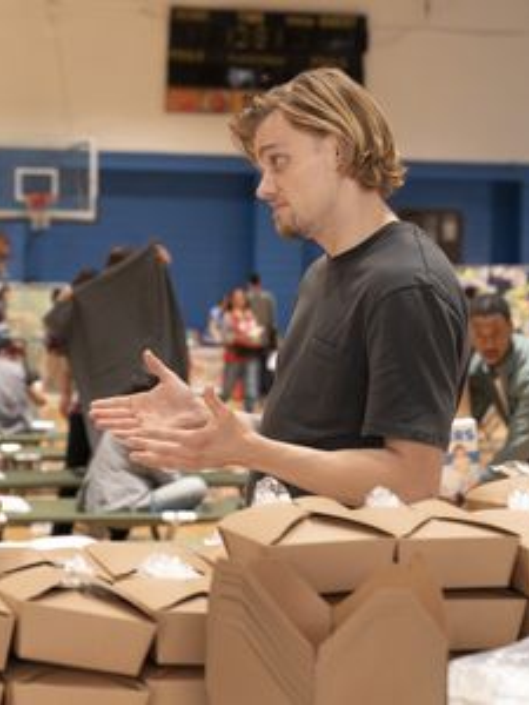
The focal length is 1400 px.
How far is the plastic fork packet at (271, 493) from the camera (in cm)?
199.9
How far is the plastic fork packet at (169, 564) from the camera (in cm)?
171.0
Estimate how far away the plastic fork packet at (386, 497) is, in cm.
180.5
